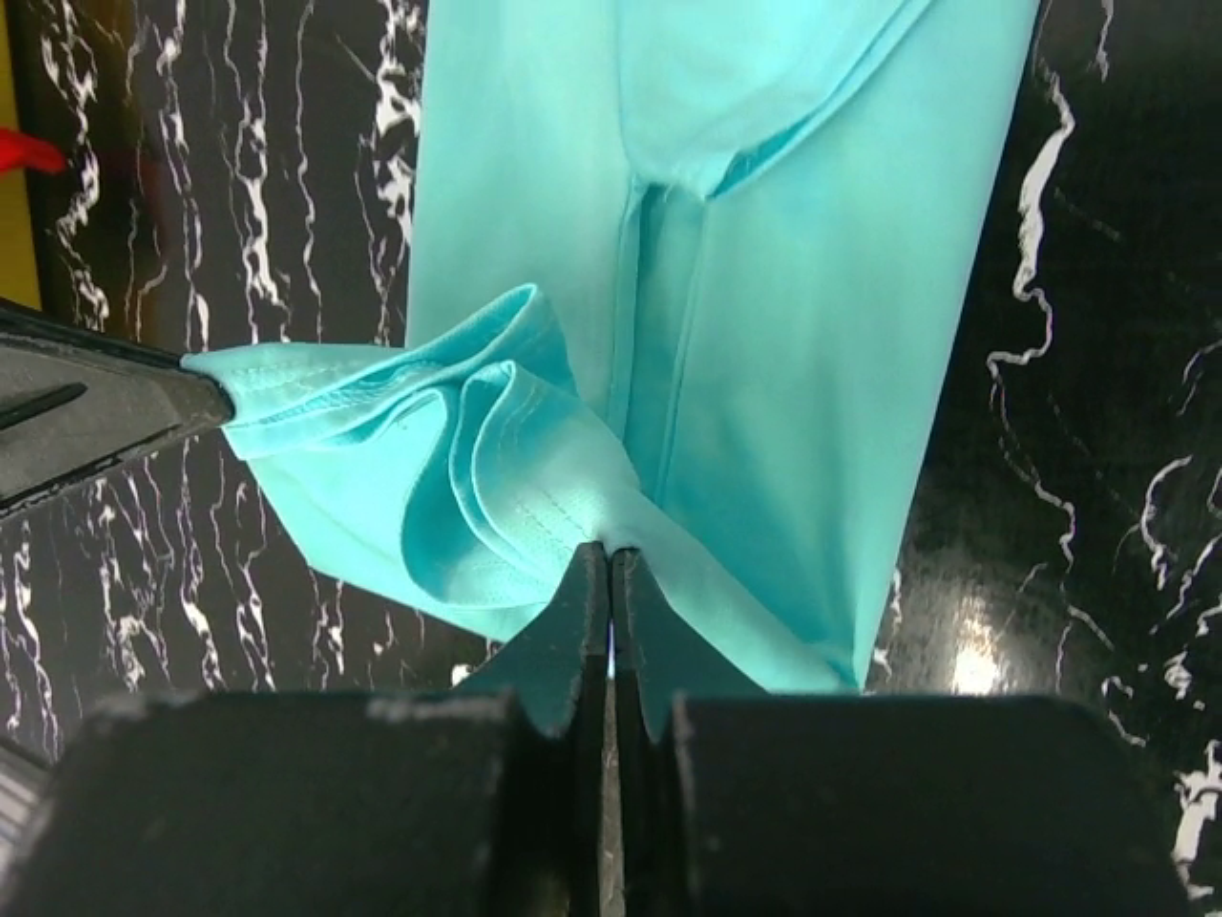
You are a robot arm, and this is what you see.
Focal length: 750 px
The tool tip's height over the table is 142 millimetres.
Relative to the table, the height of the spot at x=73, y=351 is 157 millimetres.
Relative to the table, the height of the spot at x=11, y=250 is 18 millimetres.
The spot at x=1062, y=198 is 0 millimetres above the table.
